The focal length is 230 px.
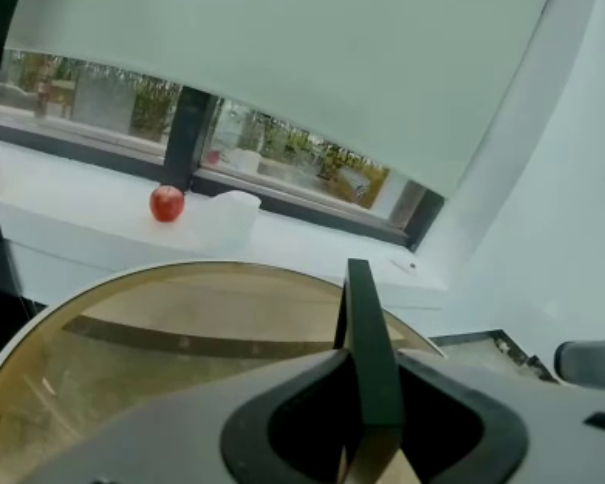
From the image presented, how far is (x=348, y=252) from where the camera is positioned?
28.72 inches

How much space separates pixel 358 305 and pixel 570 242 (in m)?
1.657

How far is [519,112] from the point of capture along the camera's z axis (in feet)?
1.705

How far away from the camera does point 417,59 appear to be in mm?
493

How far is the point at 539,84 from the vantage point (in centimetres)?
43.9

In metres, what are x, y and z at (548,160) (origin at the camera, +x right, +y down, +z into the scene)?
(0.834, -0.298, 0.494)

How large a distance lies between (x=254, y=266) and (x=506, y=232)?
33.47 inches

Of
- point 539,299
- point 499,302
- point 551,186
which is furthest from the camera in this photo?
point 539,299

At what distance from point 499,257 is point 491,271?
72 millimetres

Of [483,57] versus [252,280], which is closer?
[252,280]

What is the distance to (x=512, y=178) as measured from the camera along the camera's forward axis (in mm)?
544

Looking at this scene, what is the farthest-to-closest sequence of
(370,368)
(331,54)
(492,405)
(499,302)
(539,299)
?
(539,299) → (499,302) → (331,54) → (370,368) → (492,405)

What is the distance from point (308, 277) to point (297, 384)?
358 mm

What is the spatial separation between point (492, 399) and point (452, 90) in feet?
2.716

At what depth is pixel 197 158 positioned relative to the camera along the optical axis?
0.678 meters

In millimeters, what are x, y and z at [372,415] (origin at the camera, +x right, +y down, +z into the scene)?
(21, 62, 70)

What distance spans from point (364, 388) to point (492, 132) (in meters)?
0.976

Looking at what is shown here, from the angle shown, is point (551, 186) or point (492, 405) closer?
point (492, 405)

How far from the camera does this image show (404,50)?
0.480 m

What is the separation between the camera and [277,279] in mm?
424

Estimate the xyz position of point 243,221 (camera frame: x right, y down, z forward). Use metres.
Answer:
(-0.136, -0.046, 0.551)

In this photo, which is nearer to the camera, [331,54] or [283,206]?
[331,54]

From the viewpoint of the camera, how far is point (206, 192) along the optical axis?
0.714m
